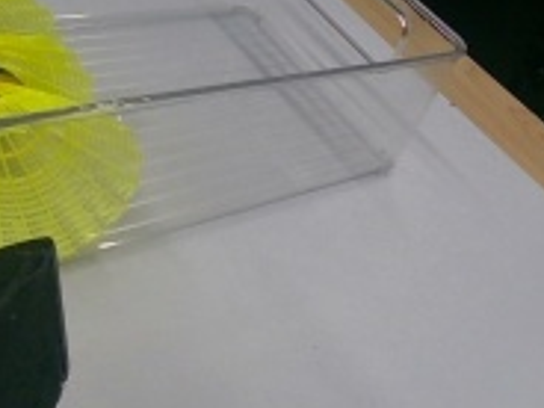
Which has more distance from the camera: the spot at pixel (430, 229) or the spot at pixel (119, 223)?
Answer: the spot at pixel (430, 229)
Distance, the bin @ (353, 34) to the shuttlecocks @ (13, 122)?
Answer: 297 mm
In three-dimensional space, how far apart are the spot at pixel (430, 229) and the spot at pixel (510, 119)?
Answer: 168 mm
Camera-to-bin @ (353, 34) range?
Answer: 430 mm
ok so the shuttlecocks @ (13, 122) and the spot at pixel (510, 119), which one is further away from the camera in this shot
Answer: the spot at pixel (510, 119)
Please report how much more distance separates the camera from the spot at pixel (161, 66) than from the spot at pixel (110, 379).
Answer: 129 mm
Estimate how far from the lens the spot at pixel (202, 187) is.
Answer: 258 mm
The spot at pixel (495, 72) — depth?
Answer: 1529 mm
